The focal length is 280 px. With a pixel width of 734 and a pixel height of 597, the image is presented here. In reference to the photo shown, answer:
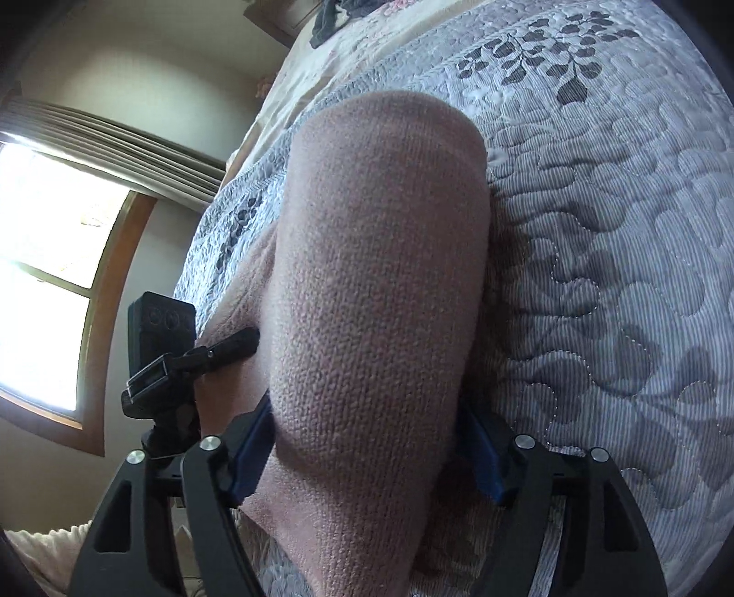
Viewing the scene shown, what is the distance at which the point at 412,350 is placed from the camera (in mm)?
90

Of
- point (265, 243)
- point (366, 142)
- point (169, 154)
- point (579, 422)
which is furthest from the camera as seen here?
point (169, 154)

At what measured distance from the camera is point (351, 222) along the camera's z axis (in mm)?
96

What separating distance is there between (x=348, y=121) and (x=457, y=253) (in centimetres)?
7.5

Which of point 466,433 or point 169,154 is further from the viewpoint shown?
point 169,154

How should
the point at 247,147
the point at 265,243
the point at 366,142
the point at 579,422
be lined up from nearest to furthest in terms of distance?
1. the point at 579,422
2. the point at 366,142
3. the point at 265,243
4. the point at 247,147

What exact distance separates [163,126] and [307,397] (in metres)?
1.838

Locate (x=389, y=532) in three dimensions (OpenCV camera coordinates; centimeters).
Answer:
(0.8, 7.8, 7.7)

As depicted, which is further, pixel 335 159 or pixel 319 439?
pixel 335 159

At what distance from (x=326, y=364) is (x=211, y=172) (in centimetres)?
162.7

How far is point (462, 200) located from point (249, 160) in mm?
833

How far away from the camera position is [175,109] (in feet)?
3.509

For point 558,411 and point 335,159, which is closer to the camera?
point 558,411

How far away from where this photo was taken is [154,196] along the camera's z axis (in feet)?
3.550

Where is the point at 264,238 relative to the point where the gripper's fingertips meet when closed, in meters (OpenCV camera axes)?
(-0.083, -0.096, 0.080)

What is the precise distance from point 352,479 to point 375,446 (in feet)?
0.047

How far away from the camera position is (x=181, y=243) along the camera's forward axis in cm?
125.6

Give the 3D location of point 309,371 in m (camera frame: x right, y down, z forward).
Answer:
(-0.019, 0.019, 0.091)

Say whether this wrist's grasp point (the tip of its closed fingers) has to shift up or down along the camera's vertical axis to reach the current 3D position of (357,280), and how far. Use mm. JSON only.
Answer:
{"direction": "up", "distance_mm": 47}

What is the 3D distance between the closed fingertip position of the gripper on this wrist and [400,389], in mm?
47

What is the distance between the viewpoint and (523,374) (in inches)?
3.78

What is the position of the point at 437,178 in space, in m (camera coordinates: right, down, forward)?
(0.026, -0.049, 0.093)

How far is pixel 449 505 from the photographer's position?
0.319 ft

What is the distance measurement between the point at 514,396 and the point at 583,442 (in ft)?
0.115

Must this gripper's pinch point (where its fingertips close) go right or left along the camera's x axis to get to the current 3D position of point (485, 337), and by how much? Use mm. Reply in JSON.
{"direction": "right", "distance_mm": 49}

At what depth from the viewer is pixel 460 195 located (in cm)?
9.6

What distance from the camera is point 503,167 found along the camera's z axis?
0.127 meters
